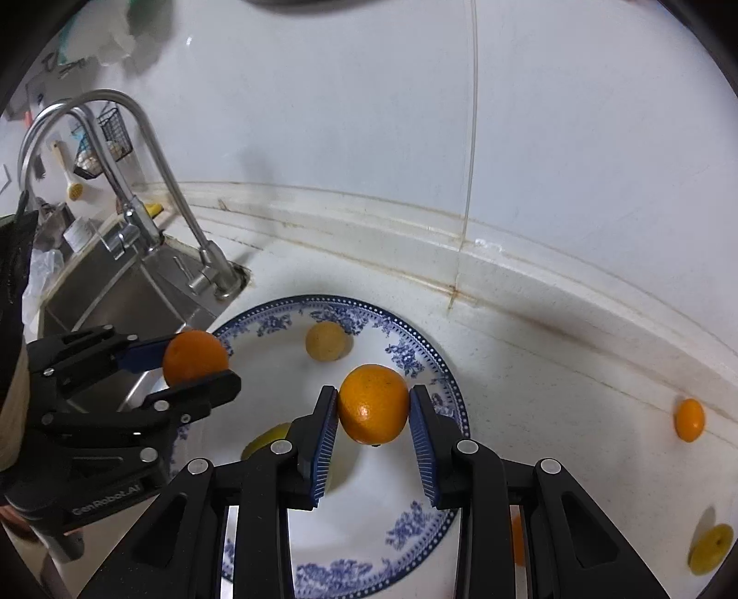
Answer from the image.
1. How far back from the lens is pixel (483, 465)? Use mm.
67
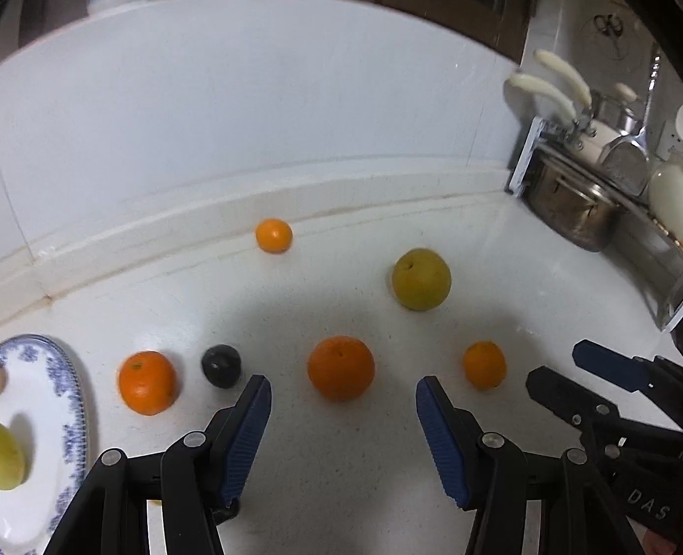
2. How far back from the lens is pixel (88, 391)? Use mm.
151
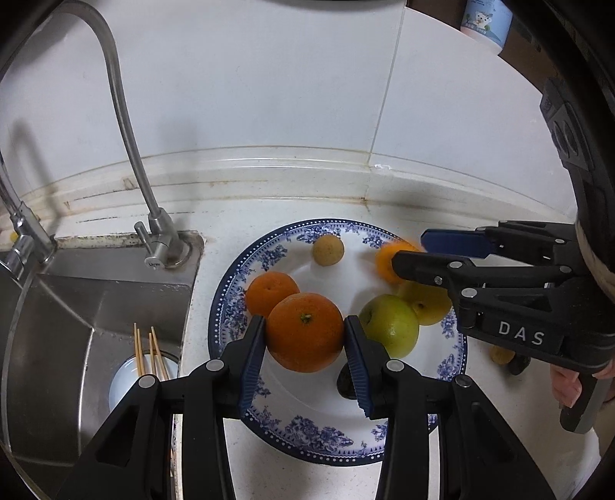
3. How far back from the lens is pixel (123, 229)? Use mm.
231
